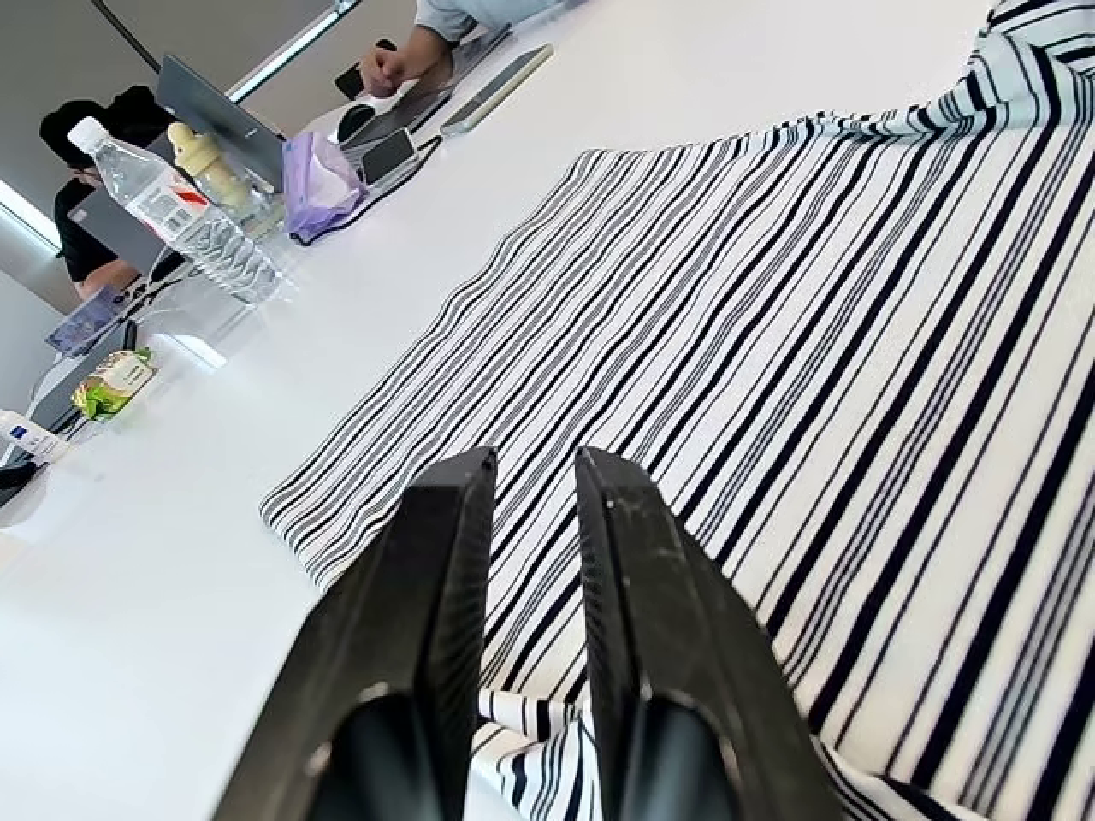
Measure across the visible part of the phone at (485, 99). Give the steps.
True size ≈ 16.7 cm
Endpoints: (448, 134), (547, 44)
Apparent size = √((547 − 448)² + (134 − 44)²) = 134 px
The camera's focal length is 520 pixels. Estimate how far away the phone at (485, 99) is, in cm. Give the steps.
Depth = focal length × true size / apparent size = 520 × 16.7 / 134 = 64.8 cm
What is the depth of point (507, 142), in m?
0.497
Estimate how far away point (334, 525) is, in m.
0.255
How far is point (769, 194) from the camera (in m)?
0.244
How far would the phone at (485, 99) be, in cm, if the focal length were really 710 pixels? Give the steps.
Depth = focal length × true size / apparent size = 710 × 16.7 / 134 = 88.5 cm
